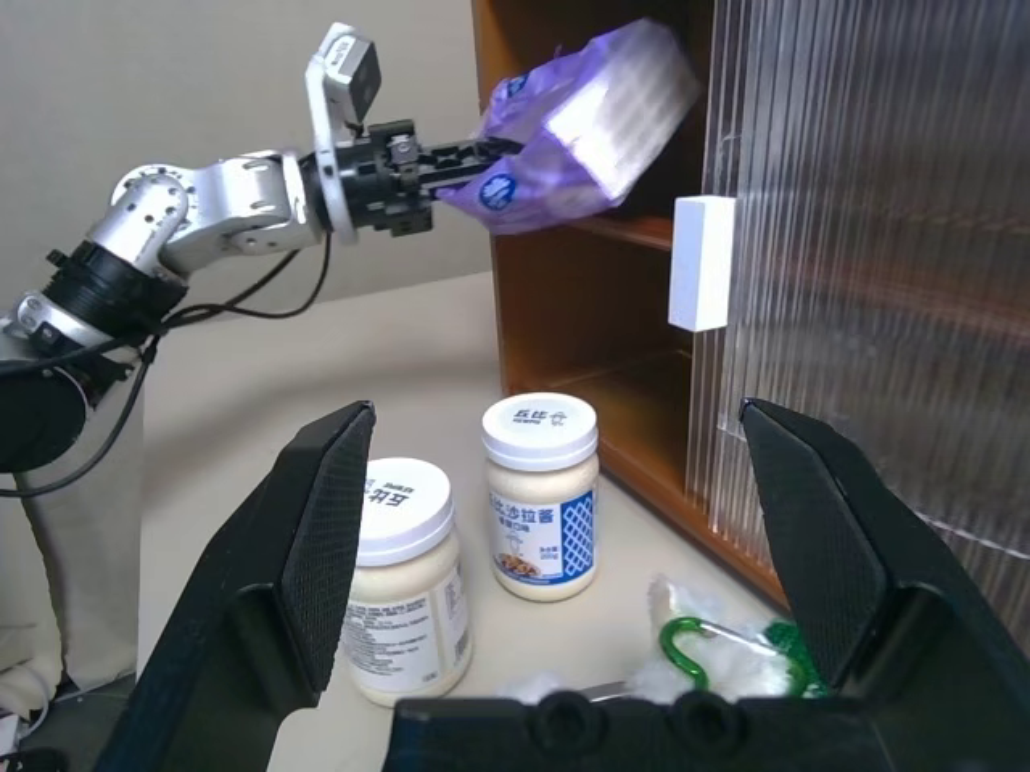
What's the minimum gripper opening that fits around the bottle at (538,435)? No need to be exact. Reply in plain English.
Around 49 millimetres across.
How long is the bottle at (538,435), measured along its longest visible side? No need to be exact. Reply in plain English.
I'd say 100 millimetres.
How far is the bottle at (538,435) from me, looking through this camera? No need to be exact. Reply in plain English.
It's 281 millimetres away.
